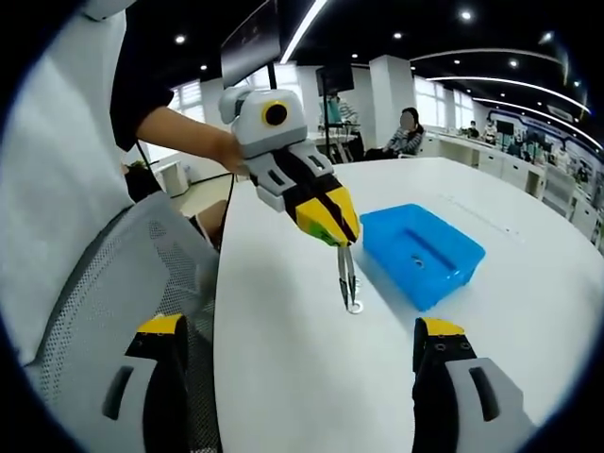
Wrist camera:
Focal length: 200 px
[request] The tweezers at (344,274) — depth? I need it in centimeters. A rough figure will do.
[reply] 18 centimeters
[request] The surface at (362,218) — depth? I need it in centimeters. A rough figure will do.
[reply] 29 centimeters
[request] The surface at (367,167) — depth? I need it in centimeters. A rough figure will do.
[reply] 75 centimeters
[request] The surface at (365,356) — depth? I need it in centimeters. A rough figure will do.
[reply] 16 centimeters
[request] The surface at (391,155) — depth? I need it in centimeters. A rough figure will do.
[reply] 204 centimeters
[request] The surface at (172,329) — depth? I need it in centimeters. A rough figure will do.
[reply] 8 centimeters
